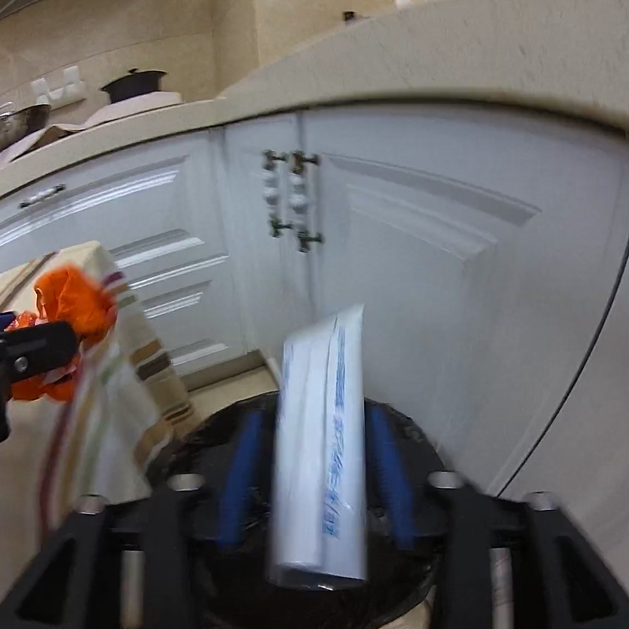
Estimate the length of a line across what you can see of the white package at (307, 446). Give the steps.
Real size ≈ 2.9 cm
Endpoints: (275, 446), (365, 446)
Size in the image = 365 − 275 = 90 px
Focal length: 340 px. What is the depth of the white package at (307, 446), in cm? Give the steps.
Distance = focal length × real size ÷ size in the image = 340 × 2.9 ÷ 90 = 11.0 cm
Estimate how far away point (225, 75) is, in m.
0.81
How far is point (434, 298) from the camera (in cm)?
24.0
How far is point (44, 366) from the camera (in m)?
0.09
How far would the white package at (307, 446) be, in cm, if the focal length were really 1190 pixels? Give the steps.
Distance = focal length × real size ÷ size in the image = 1190 × 2.9 ÷ 90 = 38.3 cm
